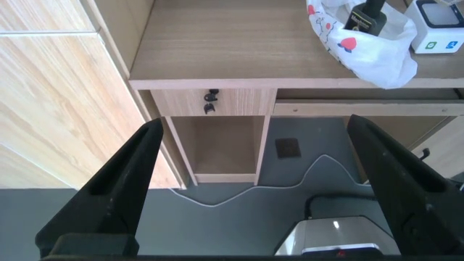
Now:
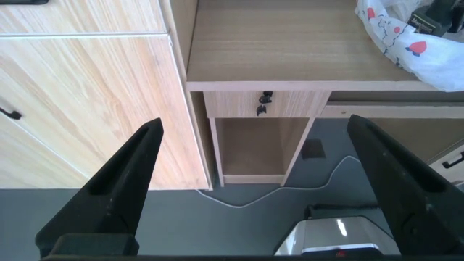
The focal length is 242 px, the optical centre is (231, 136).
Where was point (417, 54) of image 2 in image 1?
[349, 51]
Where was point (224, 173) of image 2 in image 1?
[195, 172]
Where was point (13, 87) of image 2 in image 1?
out of view
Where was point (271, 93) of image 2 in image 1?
[217, 91]
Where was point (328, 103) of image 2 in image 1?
[278, 101]
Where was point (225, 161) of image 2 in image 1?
[196, 160]
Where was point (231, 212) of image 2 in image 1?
[204, 211]
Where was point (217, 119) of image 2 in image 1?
[173, 117]
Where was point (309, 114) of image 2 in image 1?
[262, 112]
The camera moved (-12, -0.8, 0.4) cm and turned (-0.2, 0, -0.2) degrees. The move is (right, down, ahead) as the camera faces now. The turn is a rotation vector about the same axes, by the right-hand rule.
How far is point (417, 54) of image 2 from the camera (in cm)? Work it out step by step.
Same point in image 1: (349, 51)
Lens distortion: small
Without the rotation = (349, 51) rotated by (0.2, 0, 0.2) degrees = (349, 50)
Disparity in x = 349 − 417 = -68 px
Pixels from centre = 349 − 231 = 118 px
Depth = (focal length × move right − pixels from centre × move ahead) ÷ disparity = (242 × (-12) − 118 × 0.4) ÷ (-68) = (-2904 − 47.2) ÷ (-68) = -2951.2 ÷ (-68) = 43.4 cm
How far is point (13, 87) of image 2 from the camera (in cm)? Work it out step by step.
Same point in image 1: out of view, so can't triangulate
Depth ≈ 49.9 cm
